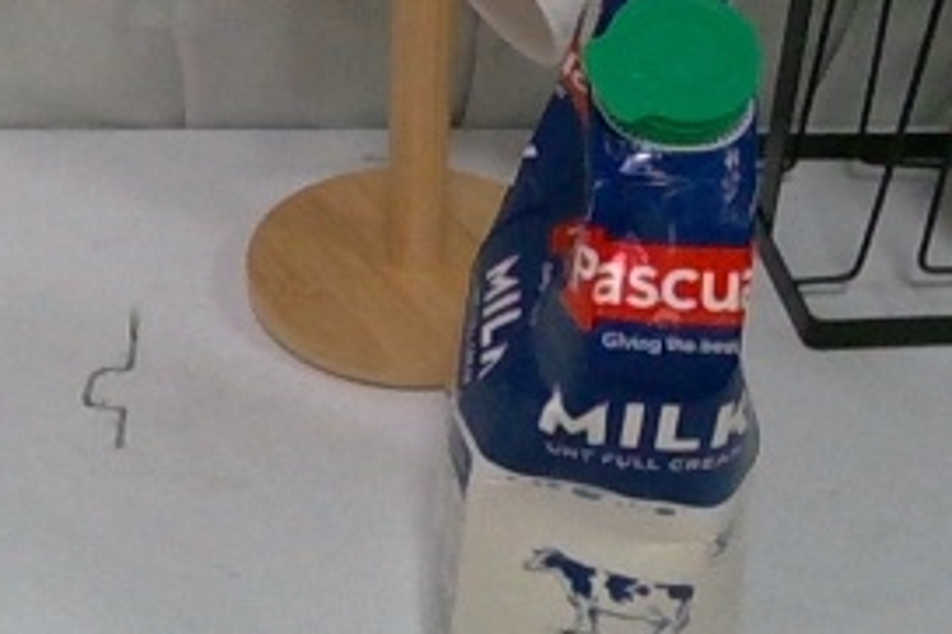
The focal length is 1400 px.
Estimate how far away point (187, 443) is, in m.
0.458
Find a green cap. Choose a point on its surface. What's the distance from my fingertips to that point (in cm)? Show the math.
Where the fingertips would meet: pixel (503, 429), depth: about 10.2 cm
Green cap: pixel (673, 61), depth: about 26.2 cm
Ahead = object depth - fingertip depth = 26.2 - 10.2 = 16.0 cm
Right of the fingertips: about 4.6 cm
Down from the fingertips: about -3.5 cm
Total distance = sqrt(ahead^2 + right^2 + down^2) = sqrt(16.0^2 + 4.6^2 + (-3.5)^2) = 17.0 cm
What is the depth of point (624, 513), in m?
0.303
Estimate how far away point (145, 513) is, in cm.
43.2
